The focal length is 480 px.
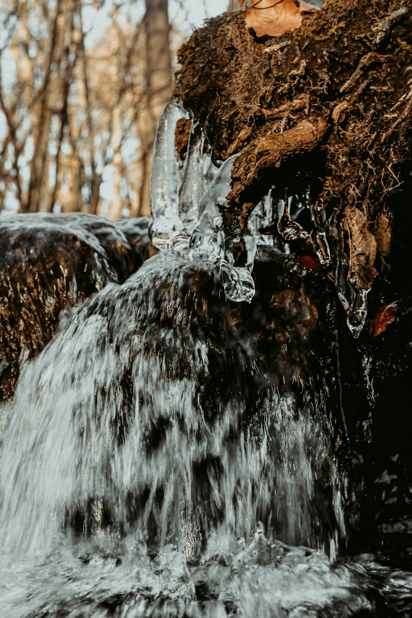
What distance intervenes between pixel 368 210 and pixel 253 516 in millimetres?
1339

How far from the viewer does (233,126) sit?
248 cm

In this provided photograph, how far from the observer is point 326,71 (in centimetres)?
222

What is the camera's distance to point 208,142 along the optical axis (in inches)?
109

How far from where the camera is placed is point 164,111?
285cm

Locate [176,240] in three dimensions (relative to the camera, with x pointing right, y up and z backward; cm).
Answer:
(-17, 40, -284)

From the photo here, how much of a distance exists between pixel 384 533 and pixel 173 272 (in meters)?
1.41

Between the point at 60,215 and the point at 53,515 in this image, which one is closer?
the point at 53,515

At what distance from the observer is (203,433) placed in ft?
6.51

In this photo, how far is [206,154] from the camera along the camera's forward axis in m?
2.84

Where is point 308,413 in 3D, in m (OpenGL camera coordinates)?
(0.42, -0.43, -1.97)

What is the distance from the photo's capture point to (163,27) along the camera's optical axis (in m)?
7.59

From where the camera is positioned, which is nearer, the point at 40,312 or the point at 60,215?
the point at 40,312

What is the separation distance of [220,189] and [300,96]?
23.5 inches

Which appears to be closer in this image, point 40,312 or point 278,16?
point 278,16

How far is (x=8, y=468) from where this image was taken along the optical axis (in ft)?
7.44

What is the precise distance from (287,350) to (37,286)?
5.48 feet

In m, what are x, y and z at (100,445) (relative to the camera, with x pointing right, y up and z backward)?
(-0.45, -0.58, -2.07)

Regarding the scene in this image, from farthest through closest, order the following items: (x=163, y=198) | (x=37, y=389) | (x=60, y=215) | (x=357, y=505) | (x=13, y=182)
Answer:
(x=13, y=182) > (x=60, y=215) > (x=163, y=198) > (x=37, y=389) > (x=357, y=505)

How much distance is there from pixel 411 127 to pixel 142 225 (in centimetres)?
247

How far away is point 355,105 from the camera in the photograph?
2.14m

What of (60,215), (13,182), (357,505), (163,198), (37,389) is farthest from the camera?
(13,182)

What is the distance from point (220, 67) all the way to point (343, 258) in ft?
4.24
